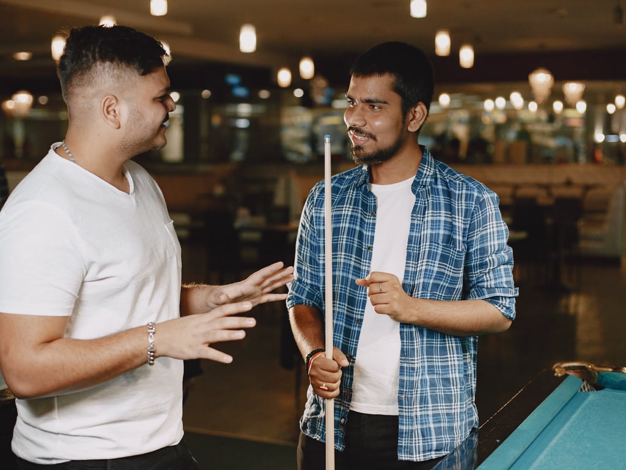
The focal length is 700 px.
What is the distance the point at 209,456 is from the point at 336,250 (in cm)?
207

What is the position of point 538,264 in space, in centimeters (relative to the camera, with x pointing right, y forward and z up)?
(265, 817, -34)

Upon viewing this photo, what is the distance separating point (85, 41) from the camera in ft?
4.71

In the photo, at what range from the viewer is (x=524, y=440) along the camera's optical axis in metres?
1.47

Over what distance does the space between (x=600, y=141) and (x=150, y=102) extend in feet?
51.3

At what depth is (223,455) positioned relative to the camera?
3.64 meters

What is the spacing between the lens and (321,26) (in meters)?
10.3

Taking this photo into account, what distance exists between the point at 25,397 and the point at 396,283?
0.81 meters

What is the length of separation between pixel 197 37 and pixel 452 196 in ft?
34.4

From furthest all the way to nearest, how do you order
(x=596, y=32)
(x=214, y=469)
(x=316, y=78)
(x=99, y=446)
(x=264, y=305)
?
(x=316, y=78) → (x=596, y=32) → (x=264, y=305) → (x=214, y=469) → (x=99, y=446)

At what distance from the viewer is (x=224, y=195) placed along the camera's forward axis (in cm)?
1075

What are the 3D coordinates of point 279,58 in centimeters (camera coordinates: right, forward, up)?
(-66, 1399, 352)

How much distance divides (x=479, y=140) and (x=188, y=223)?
6630mm

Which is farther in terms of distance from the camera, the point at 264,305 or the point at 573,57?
the point at 573,57

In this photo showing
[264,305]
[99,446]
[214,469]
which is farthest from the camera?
[264,305]

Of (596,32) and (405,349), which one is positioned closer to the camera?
(405,349)

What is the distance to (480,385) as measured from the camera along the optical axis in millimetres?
4731

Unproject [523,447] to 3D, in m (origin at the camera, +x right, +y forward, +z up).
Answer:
(0.44, 1.45, -0.44)

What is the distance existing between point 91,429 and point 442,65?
40.9 feet

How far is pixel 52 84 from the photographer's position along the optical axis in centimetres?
1400

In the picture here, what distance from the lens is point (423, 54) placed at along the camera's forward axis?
1.99 m

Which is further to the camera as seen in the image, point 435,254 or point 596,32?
point 596,32

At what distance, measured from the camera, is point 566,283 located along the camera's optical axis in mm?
8520
